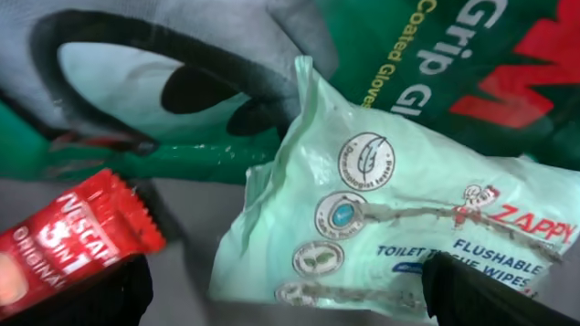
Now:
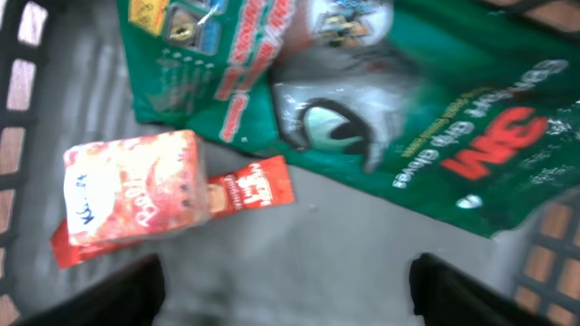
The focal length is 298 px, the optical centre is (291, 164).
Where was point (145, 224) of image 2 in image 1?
out of view
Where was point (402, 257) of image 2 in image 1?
hidden
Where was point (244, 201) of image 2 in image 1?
[64, 270]
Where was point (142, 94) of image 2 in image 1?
out of view
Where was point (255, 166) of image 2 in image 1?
[68, 200]
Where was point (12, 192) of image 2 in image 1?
out of view
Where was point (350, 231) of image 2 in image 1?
hidden
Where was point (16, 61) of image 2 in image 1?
out of view
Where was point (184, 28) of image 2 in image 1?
out of view
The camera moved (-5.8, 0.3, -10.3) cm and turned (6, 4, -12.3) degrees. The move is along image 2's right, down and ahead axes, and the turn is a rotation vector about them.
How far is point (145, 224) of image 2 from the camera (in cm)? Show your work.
Same point in image 1: out of view, so can't triangulate
Depth by eye: about 15.9 cm
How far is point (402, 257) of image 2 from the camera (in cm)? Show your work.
Same point in image 1: hidden, so can't triangulate
Depth by eye: about 23.3 cm
